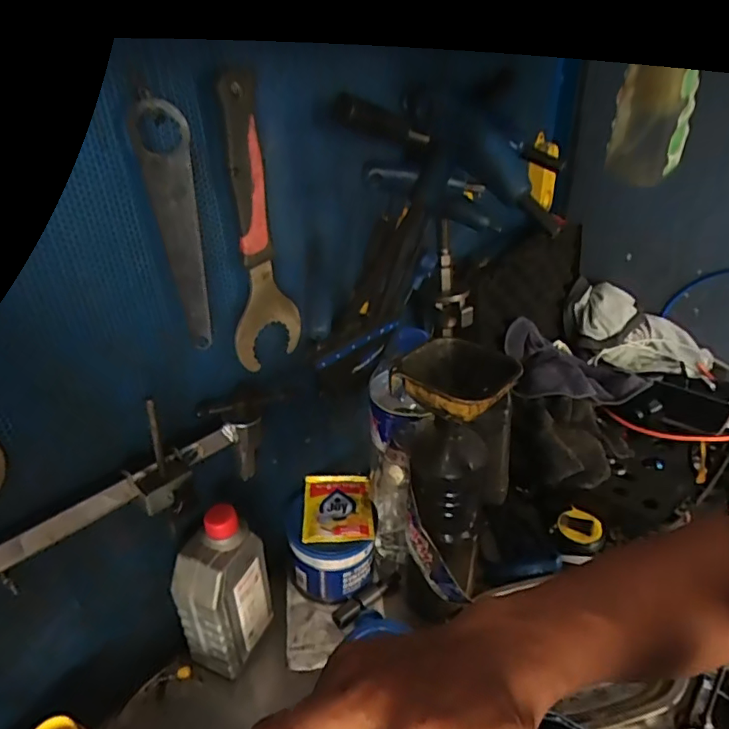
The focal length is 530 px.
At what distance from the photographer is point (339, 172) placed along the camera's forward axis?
0.506 m

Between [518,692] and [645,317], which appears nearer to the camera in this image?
[518,692]

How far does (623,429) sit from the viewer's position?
77.2cm

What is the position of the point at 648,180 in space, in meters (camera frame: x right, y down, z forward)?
(0.283, -0.182, 0.525)

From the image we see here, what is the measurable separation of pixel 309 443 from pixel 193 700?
0.284 metres

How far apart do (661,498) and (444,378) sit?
363 mm

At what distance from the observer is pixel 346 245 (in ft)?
1.798

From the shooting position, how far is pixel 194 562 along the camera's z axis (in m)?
0.482

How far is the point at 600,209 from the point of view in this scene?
0.721 meters

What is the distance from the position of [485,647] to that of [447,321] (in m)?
0.467

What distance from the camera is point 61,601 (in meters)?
0.445

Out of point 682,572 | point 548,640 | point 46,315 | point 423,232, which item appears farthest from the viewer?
point 423,232

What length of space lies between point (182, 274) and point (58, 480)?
0.606 ft

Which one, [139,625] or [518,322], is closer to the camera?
[139,625]

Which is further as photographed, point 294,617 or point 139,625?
point 294,617

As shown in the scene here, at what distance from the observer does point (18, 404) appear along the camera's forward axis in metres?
0.385

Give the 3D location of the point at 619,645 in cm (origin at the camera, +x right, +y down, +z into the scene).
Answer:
(14.0, 15.4, 29.0)

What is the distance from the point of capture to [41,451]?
39.8cm

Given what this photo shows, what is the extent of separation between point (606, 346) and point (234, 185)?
702 mm

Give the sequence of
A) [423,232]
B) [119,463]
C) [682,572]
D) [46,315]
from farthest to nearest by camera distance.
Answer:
[423,232] > [119,463] > [46,315] > [682,572]

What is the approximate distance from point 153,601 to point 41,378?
256 mm

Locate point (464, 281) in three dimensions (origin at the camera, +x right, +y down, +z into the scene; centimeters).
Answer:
(14.0, -11.6, 73.9)

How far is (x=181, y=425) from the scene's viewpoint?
1.541 ft
